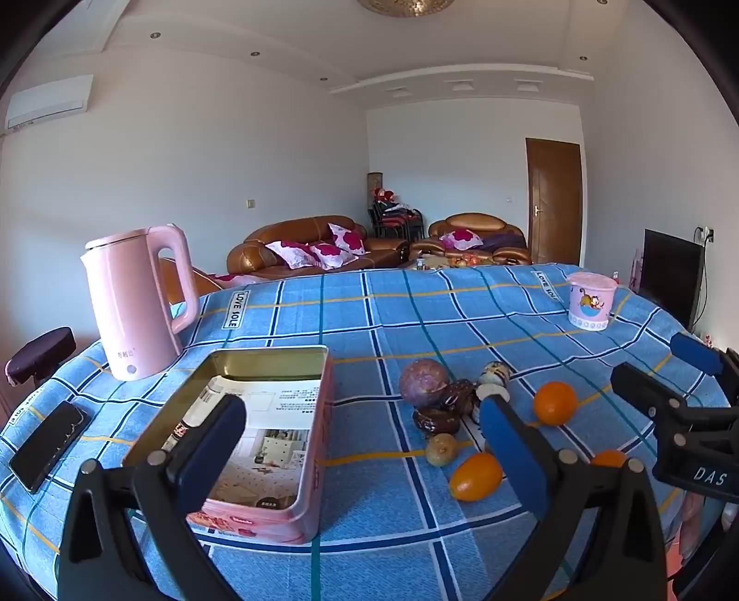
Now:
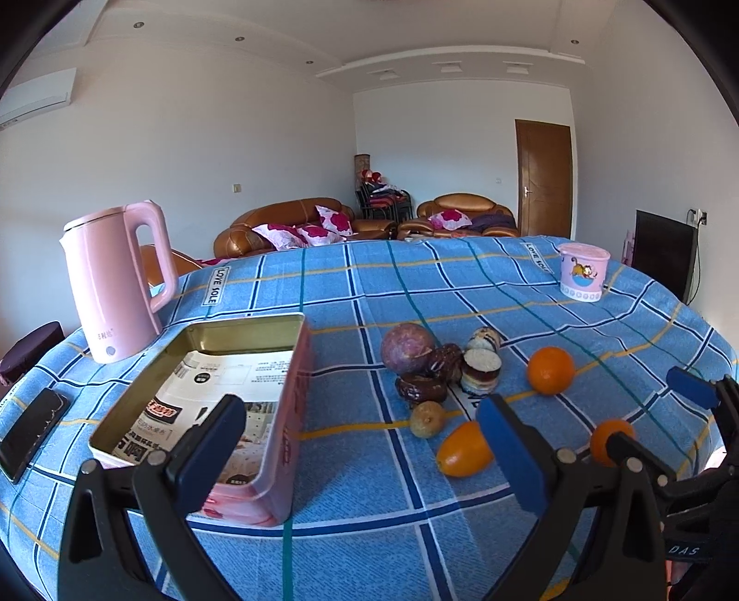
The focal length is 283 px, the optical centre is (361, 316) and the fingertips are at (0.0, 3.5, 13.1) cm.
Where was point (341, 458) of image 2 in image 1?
[363, 484]
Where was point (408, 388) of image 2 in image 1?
[424, 421]
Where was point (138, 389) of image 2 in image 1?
[166, 412]
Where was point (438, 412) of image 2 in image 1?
[452, 443]
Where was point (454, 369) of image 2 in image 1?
[466, 402]
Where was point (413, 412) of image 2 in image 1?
[429, 443]
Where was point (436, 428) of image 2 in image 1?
[449, 457]
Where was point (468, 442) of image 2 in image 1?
[478, 470]
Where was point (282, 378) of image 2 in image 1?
[306, 406]
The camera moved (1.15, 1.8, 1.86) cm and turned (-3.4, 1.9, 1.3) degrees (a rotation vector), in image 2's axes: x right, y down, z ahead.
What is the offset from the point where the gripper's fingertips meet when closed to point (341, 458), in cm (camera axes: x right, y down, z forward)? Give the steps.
In image 1: (363, 484)
Lens distortion: too large to triangulate
Depth ≈ 17.2 cm
Right of the camera ≈ -1.4 cm
Down from the camera ≈ 9.5 cm
Offset = (right, down, depth) − fingertips = (-1.4, 9.5, 17.2) − (0.0, 3.5, 13.1) = (-1.4, 6.0, 4.1) cm
Would the fingertips close on that exact spot? no
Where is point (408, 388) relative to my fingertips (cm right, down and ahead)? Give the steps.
In image 1: (424, 421)
Lens distortion: too large to triangulate
Depth ≈ 20.4 cm
Right of the camera ≈ 3.5 cm
Down from the camera ≈ 5.3 cm
Offset = (right, down, depth) − fingertips = (3.5, 5.3, 20.4) − (0.0, 3.5, 13.1) = (3.5, 1.8, 7.3) cm
Would the fingertips close on that exact spot? no
